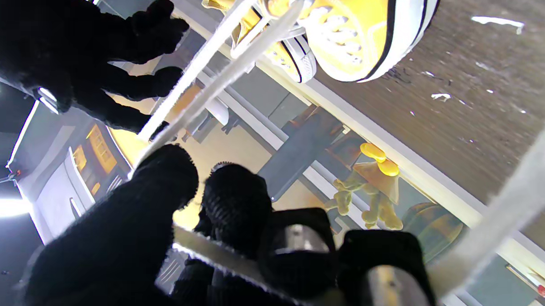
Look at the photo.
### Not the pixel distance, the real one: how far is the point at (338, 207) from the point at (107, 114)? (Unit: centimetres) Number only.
43.5

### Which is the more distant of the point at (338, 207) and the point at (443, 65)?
point at (338, 207)

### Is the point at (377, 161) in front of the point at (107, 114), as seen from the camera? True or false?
False

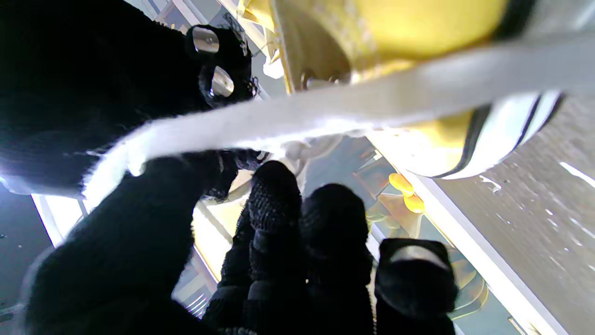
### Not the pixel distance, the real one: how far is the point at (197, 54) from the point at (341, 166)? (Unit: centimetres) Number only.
41.7

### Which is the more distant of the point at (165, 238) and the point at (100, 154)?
point at (100, 154)

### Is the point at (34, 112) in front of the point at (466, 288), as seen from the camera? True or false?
True

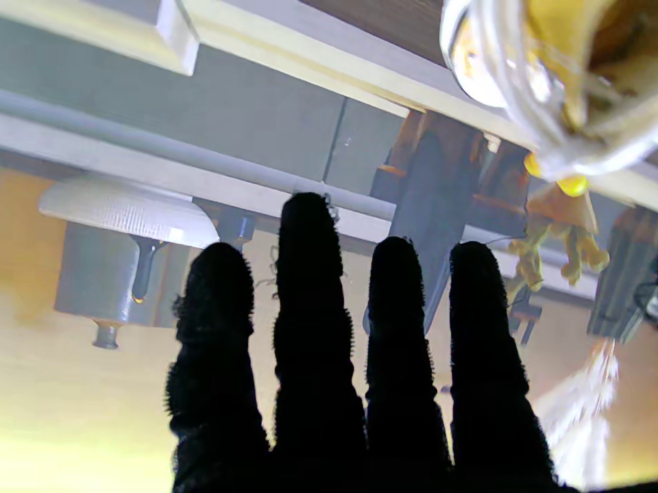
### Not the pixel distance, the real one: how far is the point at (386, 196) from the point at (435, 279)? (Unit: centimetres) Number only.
10.7

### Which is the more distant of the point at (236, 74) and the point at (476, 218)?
point at (476, 218)

